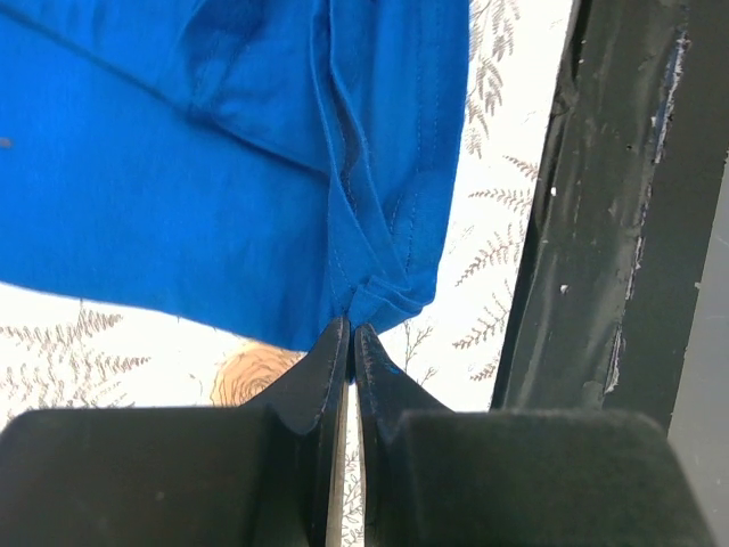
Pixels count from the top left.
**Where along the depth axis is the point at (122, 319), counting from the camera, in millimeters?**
Approximately 169 mm.

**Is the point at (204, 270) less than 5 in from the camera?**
nope

